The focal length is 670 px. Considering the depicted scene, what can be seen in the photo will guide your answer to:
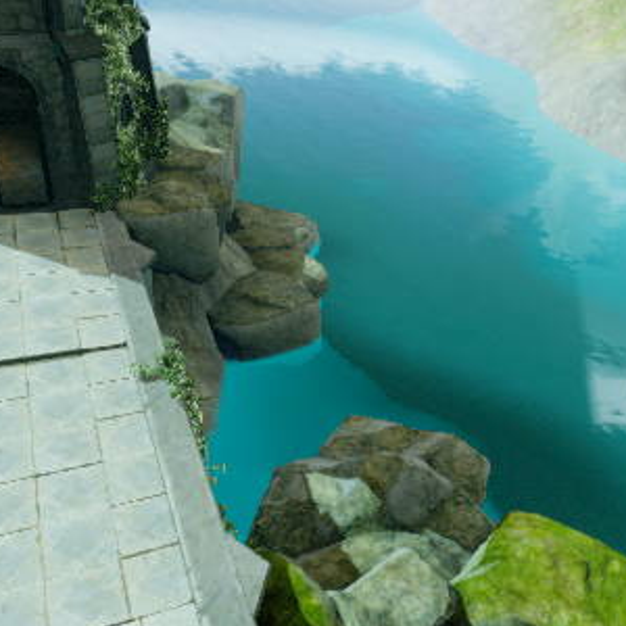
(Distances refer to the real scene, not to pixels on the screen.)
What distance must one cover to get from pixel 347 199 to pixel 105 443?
3265cm

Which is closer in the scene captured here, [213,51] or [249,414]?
[249,414]

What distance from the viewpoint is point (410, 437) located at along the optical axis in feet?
62.0

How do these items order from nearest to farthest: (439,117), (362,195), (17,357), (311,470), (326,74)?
(17,357) → (311,470) → (362,195) → (439,117) → (326,74)

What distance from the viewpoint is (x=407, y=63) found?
61.9m

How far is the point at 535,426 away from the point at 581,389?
5.58 m

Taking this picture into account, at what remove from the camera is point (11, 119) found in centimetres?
2292

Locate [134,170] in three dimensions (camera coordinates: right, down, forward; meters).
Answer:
(-5.11, -4.19, 20.50)

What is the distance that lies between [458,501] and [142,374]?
808 centimetres

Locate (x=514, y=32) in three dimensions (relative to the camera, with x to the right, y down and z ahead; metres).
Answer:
(18.64, -25.61, 59.90)

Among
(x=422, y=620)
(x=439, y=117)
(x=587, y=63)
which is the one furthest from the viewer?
(x=439, y=117)

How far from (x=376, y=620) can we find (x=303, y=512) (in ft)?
12.7

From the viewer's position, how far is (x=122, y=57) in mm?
18269

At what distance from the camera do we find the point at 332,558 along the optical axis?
44.7 feet

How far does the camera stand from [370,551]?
13784 millimetres

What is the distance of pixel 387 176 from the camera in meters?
46.6

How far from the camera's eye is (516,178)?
1743 inches

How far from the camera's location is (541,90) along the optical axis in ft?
165

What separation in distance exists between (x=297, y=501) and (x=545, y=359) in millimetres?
23465

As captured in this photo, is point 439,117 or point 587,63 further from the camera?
point 439,117

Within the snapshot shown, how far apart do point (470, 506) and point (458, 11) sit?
209ft

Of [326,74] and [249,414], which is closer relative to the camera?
[249,414]

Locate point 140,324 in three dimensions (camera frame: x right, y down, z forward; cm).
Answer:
(-352, 25, 1453)
